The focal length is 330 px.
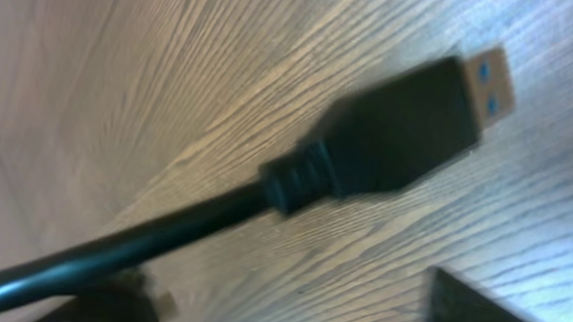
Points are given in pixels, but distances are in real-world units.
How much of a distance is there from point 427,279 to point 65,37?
23.30 inches

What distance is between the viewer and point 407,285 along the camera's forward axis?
270 mm

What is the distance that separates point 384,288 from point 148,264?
385 millimetres

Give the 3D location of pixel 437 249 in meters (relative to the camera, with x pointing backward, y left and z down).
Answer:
(-0.248, -0.114, 0.067)

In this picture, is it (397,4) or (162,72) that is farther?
(162,72)

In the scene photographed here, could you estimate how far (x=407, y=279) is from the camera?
268mm

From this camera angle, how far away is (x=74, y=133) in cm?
57.4

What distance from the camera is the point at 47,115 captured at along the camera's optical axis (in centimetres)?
62.5

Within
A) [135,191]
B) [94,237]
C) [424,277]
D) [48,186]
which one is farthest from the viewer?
[48,186]

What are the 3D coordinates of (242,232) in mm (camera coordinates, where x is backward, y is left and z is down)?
(-372, 48, 79)

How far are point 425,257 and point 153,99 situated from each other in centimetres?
35.1

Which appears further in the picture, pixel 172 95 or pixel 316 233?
pixel 172 95

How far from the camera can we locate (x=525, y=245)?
0.699 ft

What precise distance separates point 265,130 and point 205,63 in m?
0.10

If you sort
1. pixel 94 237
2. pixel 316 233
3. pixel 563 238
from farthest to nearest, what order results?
pixel 94 237 → pixel 316 233 → pixel 563 238

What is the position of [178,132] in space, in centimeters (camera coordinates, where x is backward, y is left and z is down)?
(-40.1, 13.0, -3.4)

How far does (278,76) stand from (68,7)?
0.40m

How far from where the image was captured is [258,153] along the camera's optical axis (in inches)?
13.07

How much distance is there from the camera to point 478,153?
21.7 cm

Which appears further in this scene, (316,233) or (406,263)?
(316,233)

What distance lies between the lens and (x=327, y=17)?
0.844 feet

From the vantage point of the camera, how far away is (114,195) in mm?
538

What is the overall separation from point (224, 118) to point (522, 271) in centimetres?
28.4
